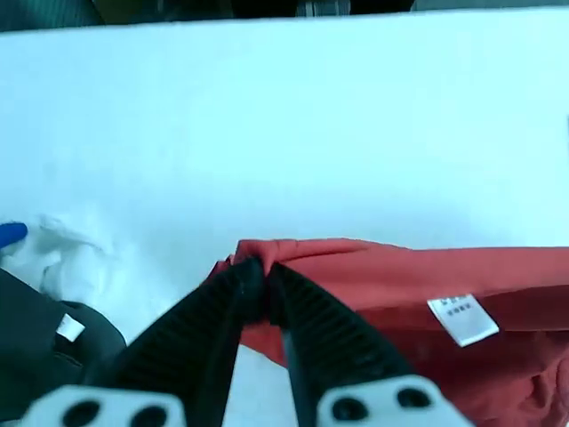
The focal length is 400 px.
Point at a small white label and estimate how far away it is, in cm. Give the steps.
Location: (69, 328)
Edges: (60, 322), (78, 335)
Apparent size = sqrt((78 - 60)^2 + (335 - 322)^2) = 22 px
Real size ≈ 1.5 cm
Depth = focal length * real size / apparent size = 400 * 1.5 / 22 = 27.3 cm
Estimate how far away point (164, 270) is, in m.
0.350
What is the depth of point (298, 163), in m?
0.378
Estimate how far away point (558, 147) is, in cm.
37.6
